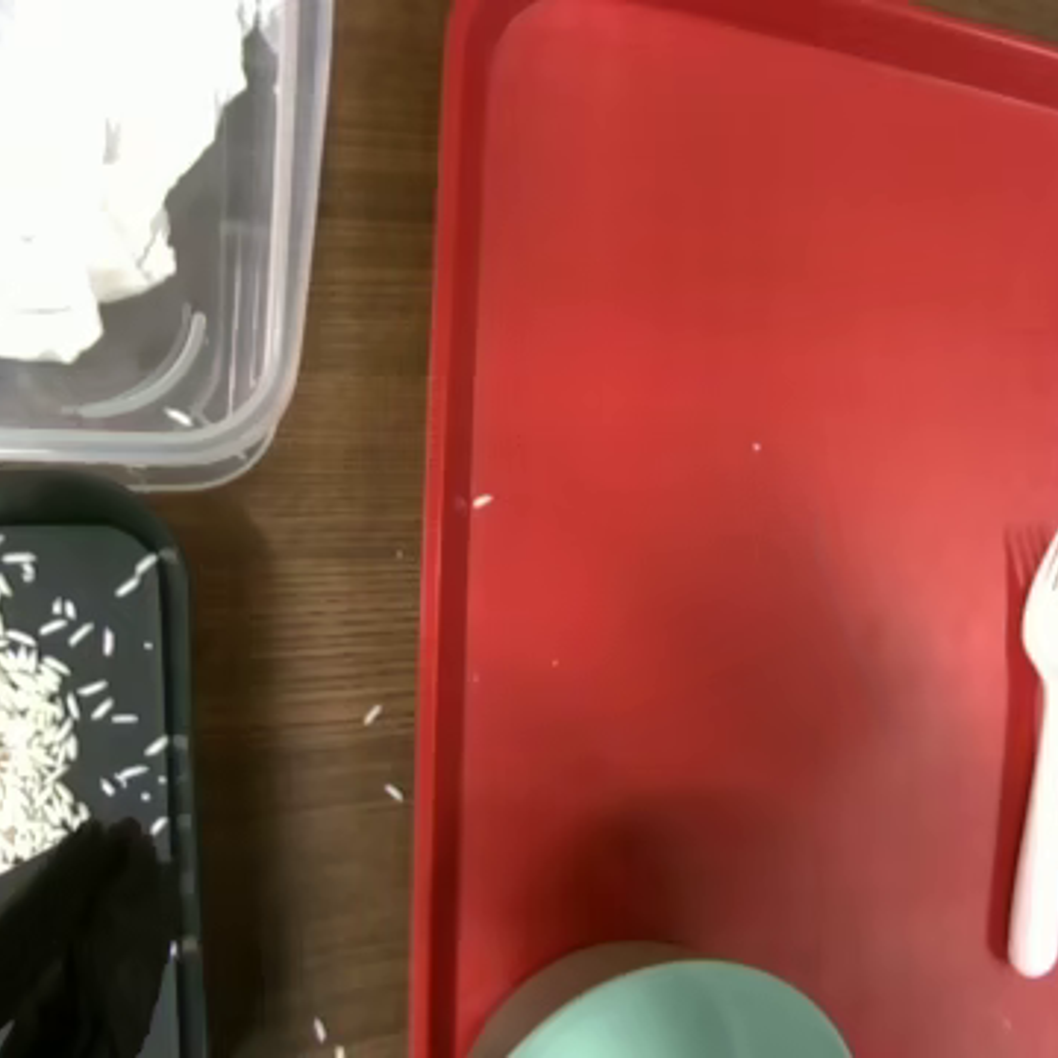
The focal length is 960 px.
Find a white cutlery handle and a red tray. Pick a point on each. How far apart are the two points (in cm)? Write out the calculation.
White cutlery handle: at (1033, 941), depth: about 33.0 cm
Red tray: at (833, 224), depth: about 31.5 cm
Gap in the image plane: about 25.5 cm
Depth gap = 33.0 - 31.5 = 1.5 cm
Total distance = sqrt(gap in the image plane^2 + depth gap^2) = sqrt(25.5^2 + 1.5^2) = 25.5 cm
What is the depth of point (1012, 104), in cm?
34.3
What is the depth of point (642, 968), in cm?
25.4
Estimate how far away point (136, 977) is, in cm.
9.0
